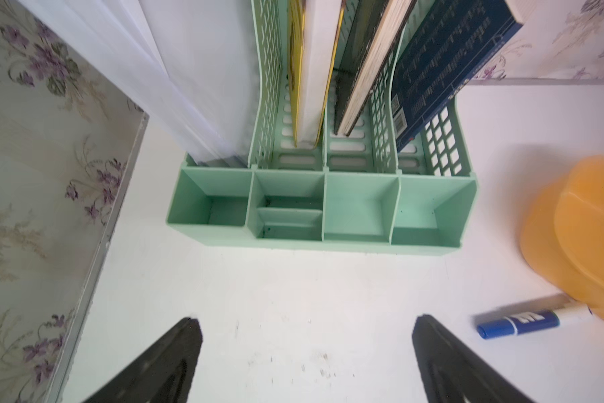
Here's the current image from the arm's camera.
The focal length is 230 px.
[request] Work out how far the gripper fingertips are from the blue marker cap at (500, 328). Roughly is fine. Say it as you would aloud.
[reply] Twenty-nine centimetres
